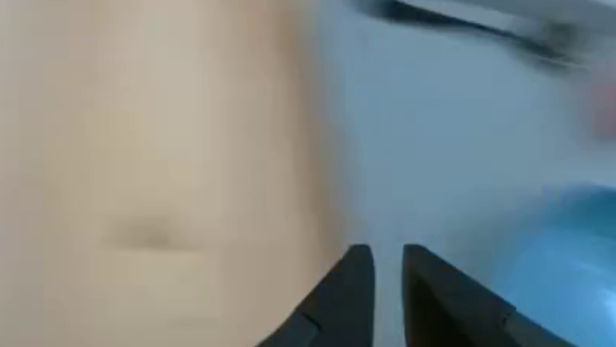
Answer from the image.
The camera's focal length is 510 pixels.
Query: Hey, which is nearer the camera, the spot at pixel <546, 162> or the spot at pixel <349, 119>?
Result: the spot at pixel <349, 119>
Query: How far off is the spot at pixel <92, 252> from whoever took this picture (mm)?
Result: about 176 millimeters
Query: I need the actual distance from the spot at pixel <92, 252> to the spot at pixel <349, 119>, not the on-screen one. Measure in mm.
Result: about 129 millimeters
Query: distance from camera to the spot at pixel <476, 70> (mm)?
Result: about 304 millimeters
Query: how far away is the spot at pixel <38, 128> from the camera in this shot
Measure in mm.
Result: about 184 millimeters
